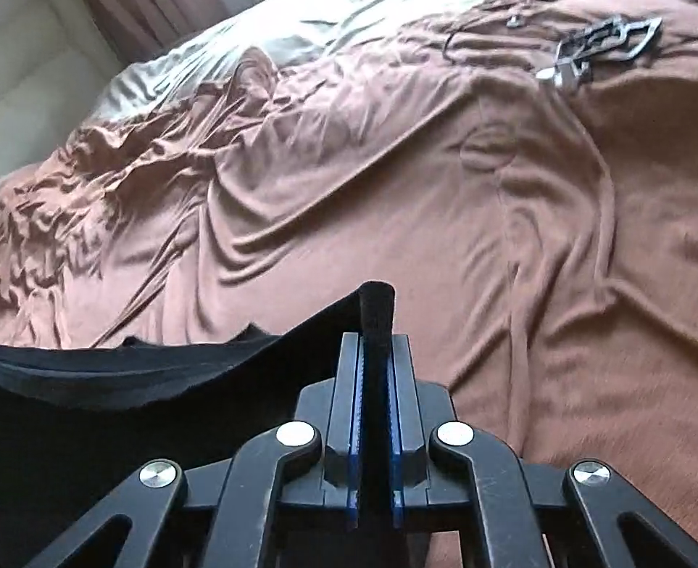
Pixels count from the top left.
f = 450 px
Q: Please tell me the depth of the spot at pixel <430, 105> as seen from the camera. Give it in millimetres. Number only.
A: 416
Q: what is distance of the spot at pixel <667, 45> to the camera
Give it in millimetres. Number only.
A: 282
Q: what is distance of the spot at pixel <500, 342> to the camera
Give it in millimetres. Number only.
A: 238
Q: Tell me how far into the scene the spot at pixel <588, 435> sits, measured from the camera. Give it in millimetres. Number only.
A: 174
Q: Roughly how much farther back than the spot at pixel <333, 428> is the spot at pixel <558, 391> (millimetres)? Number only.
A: 112
